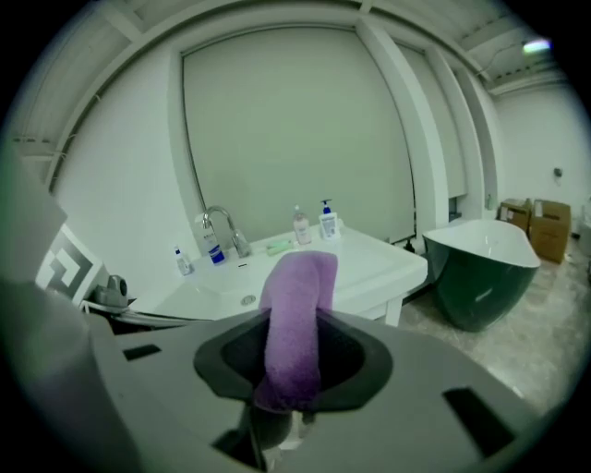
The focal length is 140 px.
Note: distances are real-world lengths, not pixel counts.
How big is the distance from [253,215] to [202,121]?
0.72 meters

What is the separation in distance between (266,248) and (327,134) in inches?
31.33

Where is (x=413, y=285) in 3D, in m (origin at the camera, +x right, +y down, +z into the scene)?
(0.241, 0.099, 0.233)

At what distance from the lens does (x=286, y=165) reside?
0.79m

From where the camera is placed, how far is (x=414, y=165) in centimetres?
84.8

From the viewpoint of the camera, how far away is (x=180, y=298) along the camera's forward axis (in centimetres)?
40.3

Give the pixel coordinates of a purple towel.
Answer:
(300, 277)

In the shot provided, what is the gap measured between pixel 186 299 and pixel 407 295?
4.577ft

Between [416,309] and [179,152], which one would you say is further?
[416,309]

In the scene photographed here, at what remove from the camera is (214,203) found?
2.580 feet

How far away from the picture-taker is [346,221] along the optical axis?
92.9 centimetres

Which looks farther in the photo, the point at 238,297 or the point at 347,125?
the point at 347,125

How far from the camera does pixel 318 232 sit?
0.68m

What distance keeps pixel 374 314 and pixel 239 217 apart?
832 mm

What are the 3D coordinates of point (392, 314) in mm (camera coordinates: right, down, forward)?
(253, 204, 299)

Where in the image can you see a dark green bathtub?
[480,268]

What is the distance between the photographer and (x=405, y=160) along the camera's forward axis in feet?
2.82

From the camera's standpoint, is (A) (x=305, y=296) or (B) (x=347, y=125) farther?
(B) (x=347, y=125)

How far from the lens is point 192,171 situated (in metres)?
0.71
